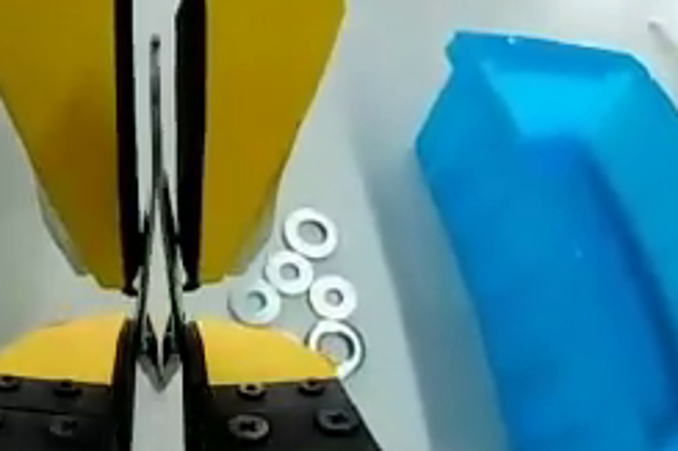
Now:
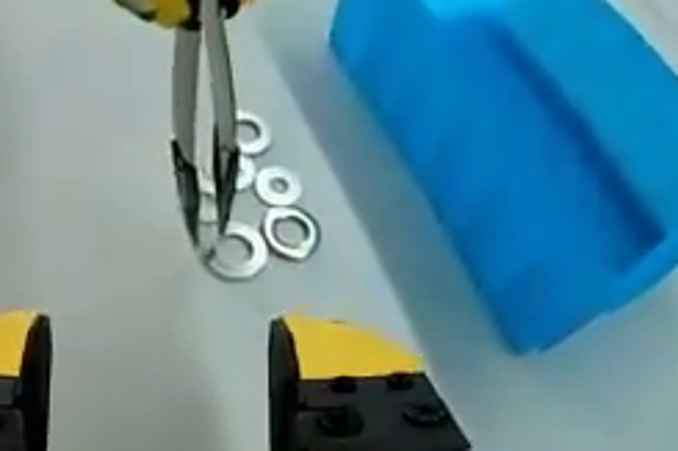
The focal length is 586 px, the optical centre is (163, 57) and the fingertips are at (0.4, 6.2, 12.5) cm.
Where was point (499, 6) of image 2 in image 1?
[591, 132]
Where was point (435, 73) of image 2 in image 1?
[516, 197]
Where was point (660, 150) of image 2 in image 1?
out of view
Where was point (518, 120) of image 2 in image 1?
[589, 260]
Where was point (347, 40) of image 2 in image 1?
[433, 149]
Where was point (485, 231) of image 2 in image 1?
[530, 378]
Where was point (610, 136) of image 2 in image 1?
[673, 288]
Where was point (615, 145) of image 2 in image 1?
[677, 298]
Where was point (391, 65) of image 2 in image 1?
[473, 182]
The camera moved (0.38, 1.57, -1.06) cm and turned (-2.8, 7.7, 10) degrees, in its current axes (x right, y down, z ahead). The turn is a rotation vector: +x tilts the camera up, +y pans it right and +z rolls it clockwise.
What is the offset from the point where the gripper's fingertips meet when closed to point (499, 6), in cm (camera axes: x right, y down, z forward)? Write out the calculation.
In image 1: (591, 132)
Lens distortion: too large to triangulate
Estimated depth ≈ 26.1 cm
Right of the camera ≈ 17.0 cm
Down from the camera ≈ -2.5 cm
Offset = (right, down, depth) − fingertips = (17.0, -2.5, 26.1) − (0.4, 6.2, 12.5) = (16.6, -8.7, 13.6) cm
If I closed now, would that point be between the fingertips? no
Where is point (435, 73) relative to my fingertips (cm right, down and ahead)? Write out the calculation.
In image 1: (516, 197)
Lens distortion: too large to triangulate
Estimated depth ≈ 17.6 cm
Right of the camera ≈ 8.8 cm
Down from the camera ≈ 0.5 cm
Offset = (right, down, depth) − fingertips = (8.8, 0.5, 17.6) − (0.4, 6.2, 12.5) = (8.4, -5.7, 5.1) cm
If I closed now, would that point be between the fingertips? no
